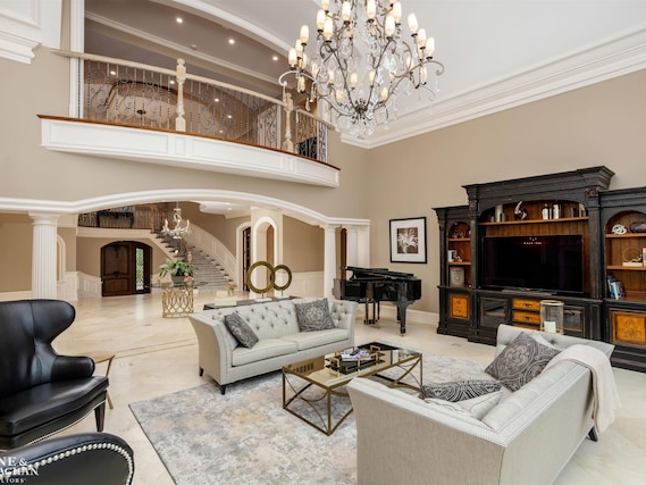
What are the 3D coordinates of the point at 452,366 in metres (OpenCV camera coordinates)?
(1.68, 1.60, 4.53)

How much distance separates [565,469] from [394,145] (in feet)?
21.1

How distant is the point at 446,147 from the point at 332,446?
18.9ft

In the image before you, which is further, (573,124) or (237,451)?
(573,124)

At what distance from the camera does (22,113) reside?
4517 millimetres

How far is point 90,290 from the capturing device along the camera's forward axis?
38.8ft

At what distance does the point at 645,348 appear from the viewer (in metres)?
4.18

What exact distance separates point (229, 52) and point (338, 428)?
8623 millimetres

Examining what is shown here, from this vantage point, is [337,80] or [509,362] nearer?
[509,362]

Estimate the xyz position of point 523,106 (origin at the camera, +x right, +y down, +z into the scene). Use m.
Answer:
(3.30, -2.23, 5.71)

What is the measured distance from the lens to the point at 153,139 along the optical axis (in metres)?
5.08

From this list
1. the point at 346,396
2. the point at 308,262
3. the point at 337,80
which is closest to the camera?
the point at 346,396

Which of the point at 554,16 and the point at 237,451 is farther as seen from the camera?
the point at 554,16

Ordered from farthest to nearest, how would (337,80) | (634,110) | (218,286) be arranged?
(218,286) > (337,80) > (634,110)

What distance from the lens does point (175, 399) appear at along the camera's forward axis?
368 cm

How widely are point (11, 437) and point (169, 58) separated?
8.83 meters

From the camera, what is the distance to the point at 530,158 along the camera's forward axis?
5.63 meters

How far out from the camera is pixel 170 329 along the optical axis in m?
6.90

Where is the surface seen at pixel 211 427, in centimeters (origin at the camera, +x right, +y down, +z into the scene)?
(-96, 160, 308)

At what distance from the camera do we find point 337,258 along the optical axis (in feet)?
32.6

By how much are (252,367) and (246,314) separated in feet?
2.43

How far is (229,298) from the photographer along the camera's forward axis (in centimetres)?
476

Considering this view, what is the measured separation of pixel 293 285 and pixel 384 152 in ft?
14.3
